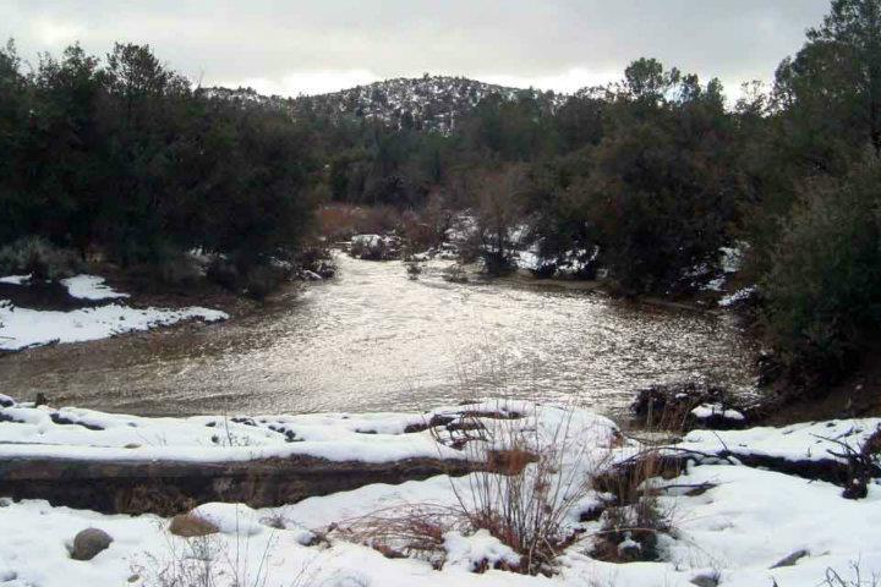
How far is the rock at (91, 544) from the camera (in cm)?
531.6
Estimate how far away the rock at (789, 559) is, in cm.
510.5
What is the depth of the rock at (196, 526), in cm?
570.3
